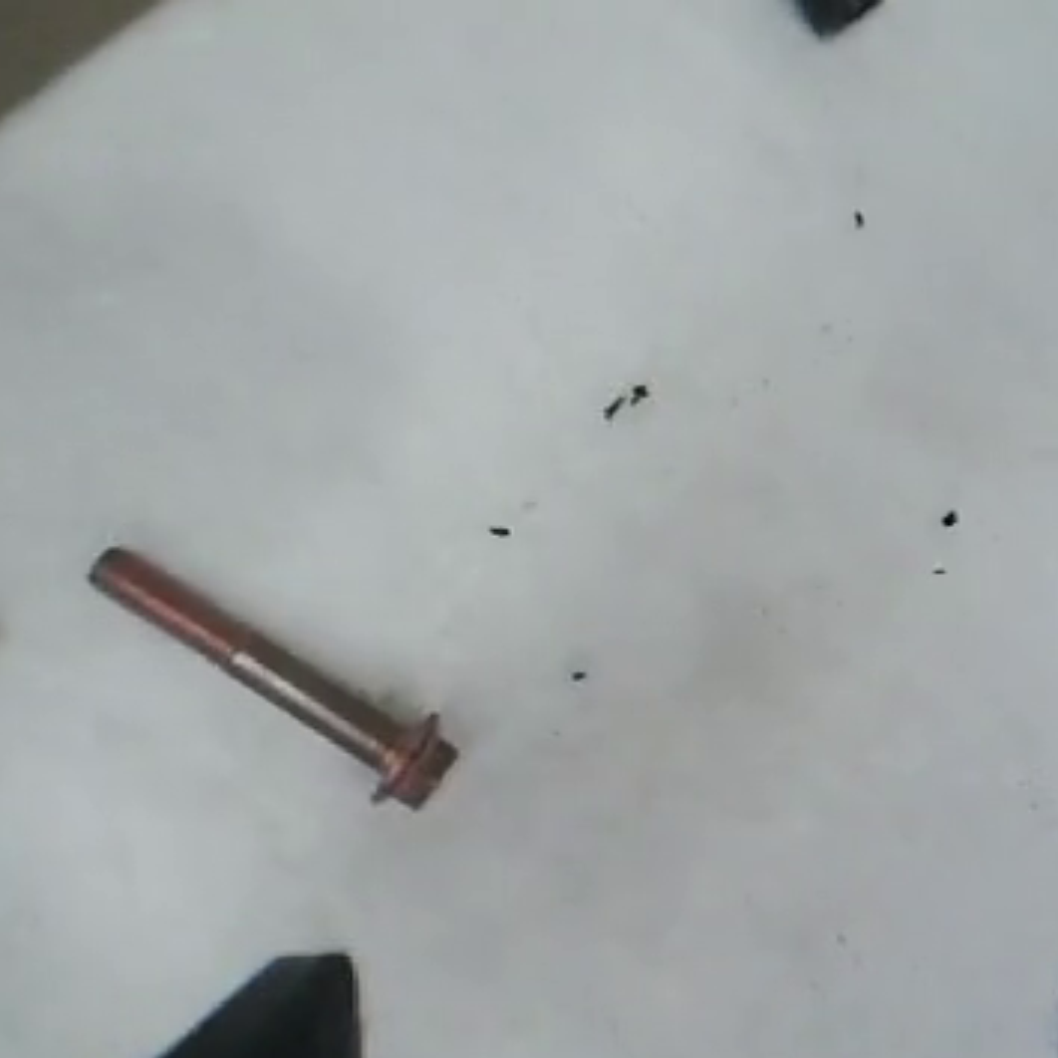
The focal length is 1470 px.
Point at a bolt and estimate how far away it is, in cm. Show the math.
Pixel: (276, 682)
Edge pixels: (96, 588), (442, 777)
Size in the image = √((442 − 96)² + (777 − 588)²) = 394 px
Physical size ≈ 7.4 cm
Distance = focal length × physical size ÷ size in the image = 1470 × 7.4 ÷ 394 = 27.6 cm
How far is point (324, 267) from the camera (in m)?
0.30
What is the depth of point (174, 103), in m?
0.29
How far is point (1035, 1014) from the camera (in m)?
0.34
